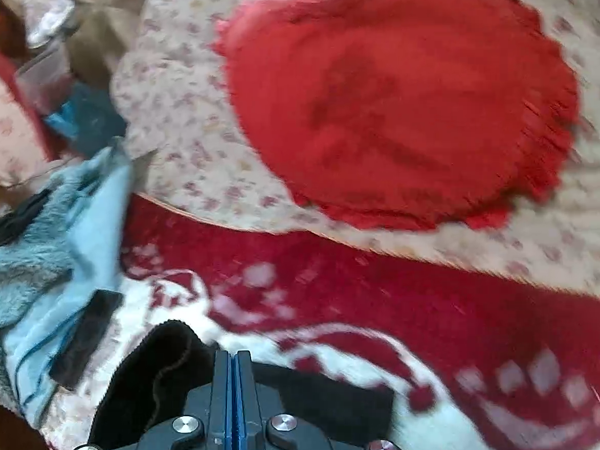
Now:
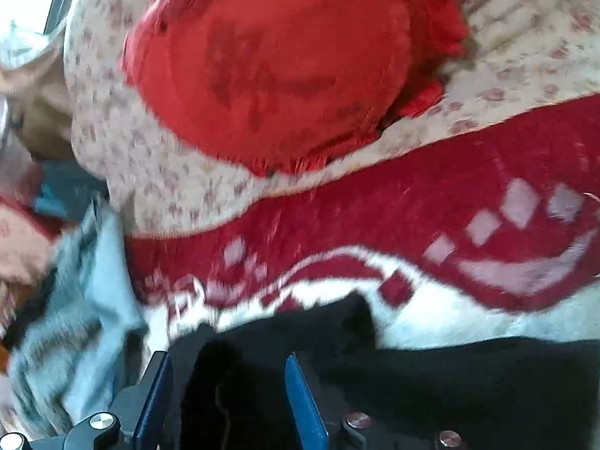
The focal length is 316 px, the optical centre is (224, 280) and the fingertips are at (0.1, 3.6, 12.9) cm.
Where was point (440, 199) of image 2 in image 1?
[483, 332]
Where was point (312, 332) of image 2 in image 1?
[341, 408]
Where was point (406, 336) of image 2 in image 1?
[416, 442]
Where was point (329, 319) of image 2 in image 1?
[361, 406]
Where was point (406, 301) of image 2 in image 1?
[427, 413]
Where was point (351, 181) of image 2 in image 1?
[406, 268]
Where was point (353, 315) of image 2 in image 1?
[381, 409]
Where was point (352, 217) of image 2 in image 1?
[400, 308]
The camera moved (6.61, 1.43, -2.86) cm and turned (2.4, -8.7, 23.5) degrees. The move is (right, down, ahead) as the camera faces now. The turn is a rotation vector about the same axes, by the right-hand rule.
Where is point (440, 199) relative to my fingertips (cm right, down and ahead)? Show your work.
In image 1: (483, 332)
Lens distortion: too large to triangulate
Depth ≈ 15.9 cm
Right of the camera ≈ 13.5 cm
Down from the camera ≈ -5.1 cm
From the fingertips = (right, down, depth) − fingertips = (13.5, -5.1, 15.9) − (0.1, 3.6, 12.9) = (13.4, -8.7, 3.0) cm
Would the fingertips close on that exact spot? no
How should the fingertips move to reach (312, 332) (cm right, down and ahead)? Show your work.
In image 1: (341, 408)
Lens distortion: too large to triangulate
Depth ≈ 17.4 cm
Right of the camera ≈ 5.1 cm
Down from the camera ≈ 3.0 cm
From the fingertips = (right, down, depth) − fingertips = (5.1, 3.0, 17.4) − (0.1, 3.6, 12.9) = (5.0, -0.6, 4.5) cm
Would the fingertips close on that exact spot? no
